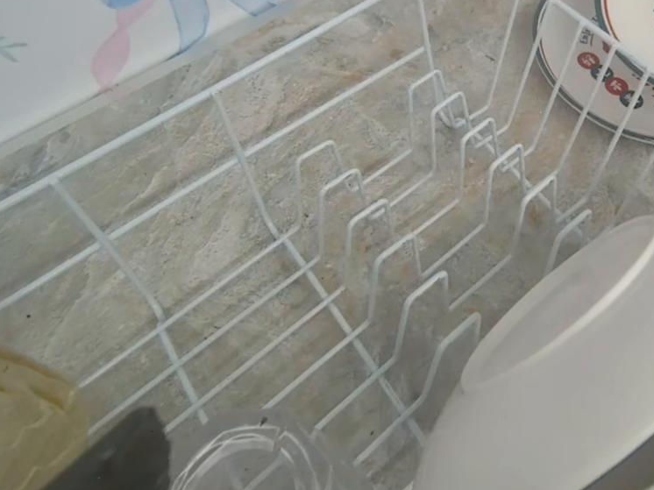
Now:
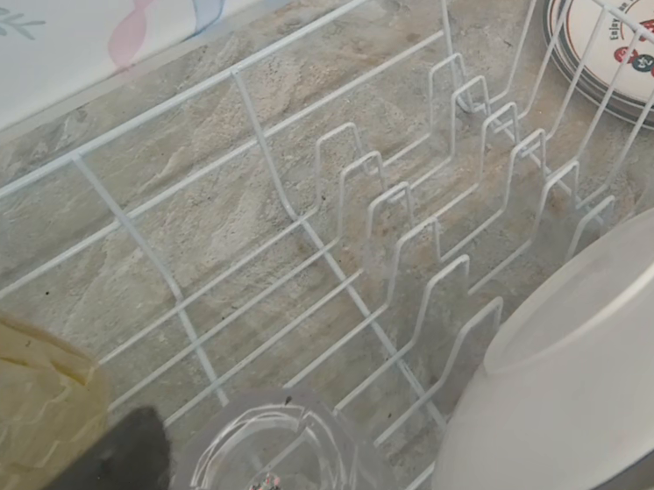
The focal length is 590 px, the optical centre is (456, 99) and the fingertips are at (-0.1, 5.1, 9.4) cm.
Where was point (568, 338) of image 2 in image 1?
[544, 350]
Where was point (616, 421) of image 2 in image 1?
[591, 429]
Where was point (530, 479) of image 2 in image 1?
out of view
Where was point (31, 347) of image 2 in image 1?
[9, 372]
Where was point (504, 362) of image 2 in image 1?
[483, 376]
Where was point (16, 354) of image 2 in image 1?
out of view
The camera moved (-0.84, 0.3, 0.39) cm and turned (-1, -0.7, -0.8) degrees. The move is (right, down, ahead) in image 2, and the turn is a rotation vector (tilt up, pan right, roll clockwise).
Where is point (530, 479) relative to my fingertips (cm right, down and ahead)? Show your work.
Same point in image 1: out of view, so can't triangulate
Depth ~ 18.3 cm
Right of the camera ~ 2.3 cm
Down from the camera ~ 11.0 cm
From the fingertips = (right, down, depth) - fingertips = (2.3, 11.0, 18.3) - (-0.1, 5.1, 9.4) = (2.4, 5.9, 8.9) cm
Between the fingers? no
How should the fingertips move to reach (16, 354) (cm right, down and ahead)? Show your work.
Same point in image 1: out of view, so can't triangulate
Depth ~ 25.5 cm
Right of the camera ~ -19.0 cm
Down from the camera ~ 10.3 cm
From the fingertips = (right, down, depth) - fingertips = (-19.0, 10.3, 25.5) - (-0.1, 5.1, 9.4) = (-18.9, 5.2, 16.1) cm
Between the fingers? no
